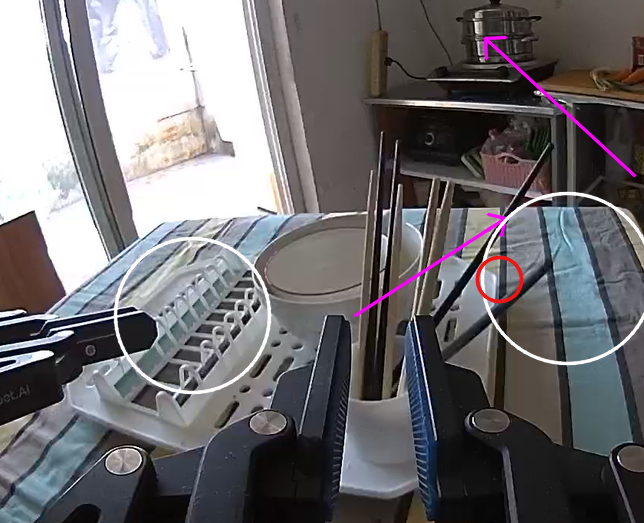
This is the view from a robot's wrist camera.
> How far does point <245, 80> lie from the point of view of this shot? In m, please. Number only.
1.57
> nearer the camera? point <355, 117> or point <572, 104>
point <572, 104>
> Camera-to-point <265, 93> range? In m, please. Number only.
1.50
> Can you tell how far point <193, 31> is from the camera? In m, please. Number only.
2.93
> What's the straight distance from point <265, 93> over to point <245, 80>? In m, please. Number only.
0.14
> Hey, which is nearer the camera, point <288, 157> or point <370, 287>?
point <370, 287>
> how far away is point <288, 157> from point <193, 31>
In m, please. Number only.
1.97
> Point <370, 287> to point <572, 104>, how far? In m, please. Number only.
1.08
